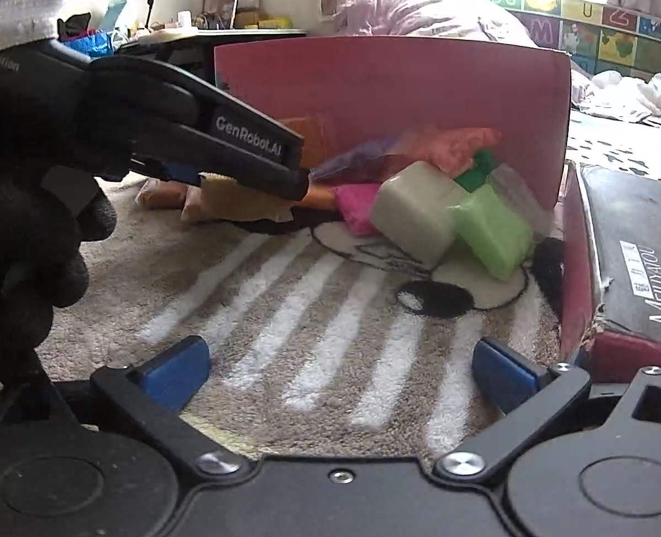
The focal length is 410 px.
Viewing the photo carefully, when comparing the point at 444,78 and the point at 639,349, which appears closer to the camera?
the point at 639,349

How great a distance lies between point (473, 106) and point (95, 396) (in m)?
0.216

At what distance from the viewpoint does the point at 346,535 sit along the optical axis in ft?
0.150

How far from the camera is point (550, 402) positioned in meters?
0.071

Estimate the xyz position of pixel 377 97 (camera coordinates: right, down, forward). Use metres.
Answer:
(0.026, -0.098, 0.222)

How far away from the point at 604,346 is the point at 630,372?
0.015 meters

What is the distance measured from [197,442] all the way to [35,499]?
3.1 centimetres

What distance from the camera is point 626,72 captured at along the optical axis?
117.7 cm

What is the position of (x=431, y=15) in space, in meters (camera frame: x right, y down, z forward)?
(0.319, -0.809, 1.113)

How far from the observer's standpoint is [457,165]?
19.6 cm

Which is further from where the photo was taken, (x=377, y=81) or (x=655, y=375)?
(x=377, y=81)

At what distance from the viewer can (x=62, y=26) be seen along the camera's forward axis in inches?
42.99

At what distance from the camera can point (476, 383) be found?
0.127 metres

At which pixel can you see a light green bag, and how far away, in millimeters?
(492,230), 175 millimeters

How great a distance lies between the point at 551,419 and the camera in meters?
0.066

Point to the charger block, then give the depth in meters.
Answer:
[415, 210], 0.180 meters

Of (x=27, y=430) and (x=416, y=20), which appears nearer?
(x=27, y=430)

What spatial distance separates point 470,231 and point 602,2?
1.719 meters

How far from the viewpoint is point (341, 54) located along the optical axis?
21.8 cm
